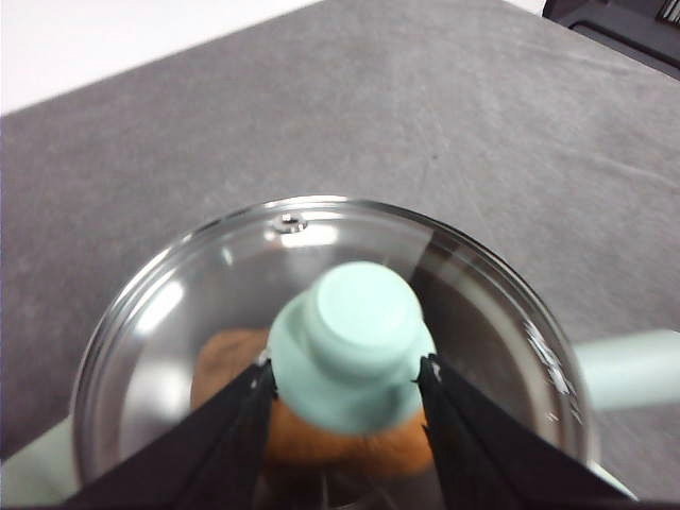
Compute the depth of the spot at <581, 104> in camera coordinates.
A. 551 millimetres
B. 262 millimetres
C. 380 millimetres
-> A
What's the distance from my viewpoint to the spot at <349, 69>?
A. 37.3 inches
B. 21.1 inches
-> B
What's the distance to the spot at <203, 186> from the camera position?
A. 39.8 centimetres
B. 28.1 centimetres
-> A
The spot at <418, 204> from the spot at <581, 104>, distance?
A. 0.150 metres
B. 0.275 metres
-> B
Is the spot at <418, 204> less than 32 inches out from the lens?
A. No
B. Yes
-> B
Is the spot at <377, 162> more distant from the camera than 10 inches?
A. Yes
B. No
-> A
